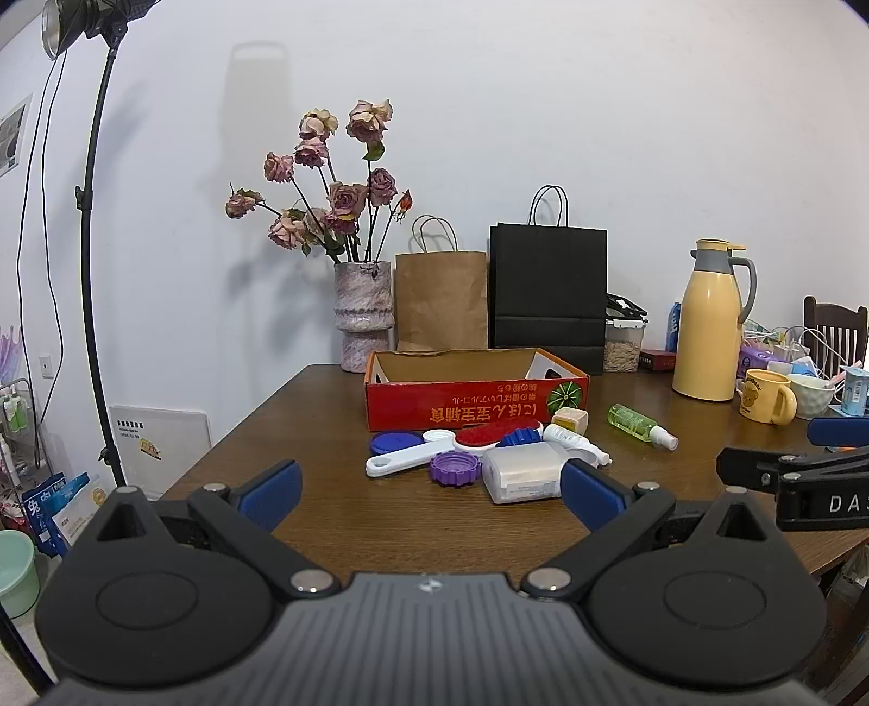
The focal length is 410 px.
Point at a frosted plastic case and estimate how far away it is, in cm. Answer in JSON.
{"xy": [522, 473], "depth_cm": 37.5}
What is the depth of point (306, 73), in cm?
82.1
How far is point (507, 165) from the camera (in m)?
0.88
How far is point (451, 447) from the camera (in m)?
0.47
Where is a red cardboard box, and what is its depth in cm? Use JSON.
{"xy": [473, 410], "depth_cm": 56.7}
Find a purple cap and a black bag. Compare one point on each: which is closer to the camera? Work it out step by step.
Purple cap: pixel (457, 468), depth ≈ 41.1 cm
Black bag: pixel (547, 294), depth ≈ 84.0 cm
Depths: 41.1 < 84.0
Closer: purple cap
